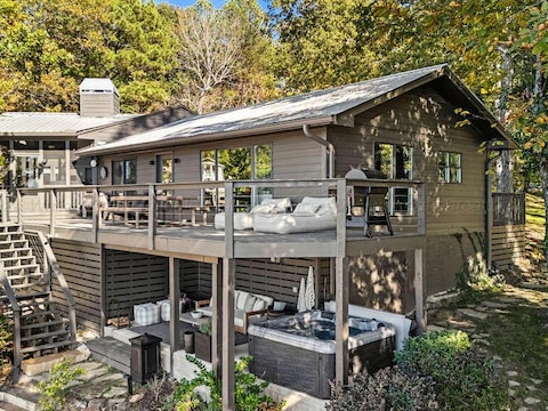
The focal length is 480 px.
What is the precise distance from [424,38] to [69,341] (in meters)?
10.4

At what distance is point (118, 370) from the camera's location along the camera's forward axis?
875cm

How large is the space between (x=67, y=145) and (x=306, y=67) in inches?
469

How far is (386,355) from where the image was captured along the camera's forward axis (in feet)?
23.7

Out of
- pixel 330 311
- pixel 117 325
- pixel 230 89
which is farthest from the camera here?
pixel 230 89

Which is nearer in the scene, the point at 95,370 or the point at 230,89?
the point at 95,370

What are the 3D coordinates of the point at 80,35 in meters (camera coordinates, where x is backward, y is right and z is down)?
(-25.17, -10.31, -9.03)

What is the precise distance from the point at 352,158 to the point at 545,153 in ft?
13.5

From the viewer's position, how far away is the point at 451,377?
6417mm

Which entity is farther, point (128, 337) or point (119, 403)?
point (128, 337)

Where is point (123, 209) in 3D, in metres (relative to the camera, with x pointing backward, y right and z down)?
(-9.11, -2.89, 0.08)

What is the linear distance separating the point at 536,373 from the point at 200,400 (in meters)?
5.40

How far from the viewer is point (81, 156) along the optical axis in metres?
15.4

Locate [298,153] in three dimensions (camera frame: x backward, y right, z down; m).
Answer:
(-9.18, 0.47, -1.00)

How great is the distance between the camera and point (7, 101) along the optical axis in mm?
21142

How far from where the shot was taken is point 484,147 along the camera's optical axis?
1155 centimetres

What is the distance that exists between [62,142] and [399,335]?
1273 cm

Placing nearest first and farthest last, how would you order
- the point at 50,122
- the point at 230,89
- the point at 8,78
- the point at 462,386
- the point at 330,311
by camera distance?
the point at 462,386 < the point at 330,311 < the point at 50,122 < the point at 8,78 < the point at 230,89

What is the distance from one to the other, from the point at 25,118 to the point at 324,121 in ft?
42.4

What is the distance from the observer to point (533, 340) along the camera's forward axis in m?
8.92

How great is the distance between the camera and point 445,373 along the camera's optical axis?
643cm

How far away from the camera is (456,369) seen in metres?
6.50
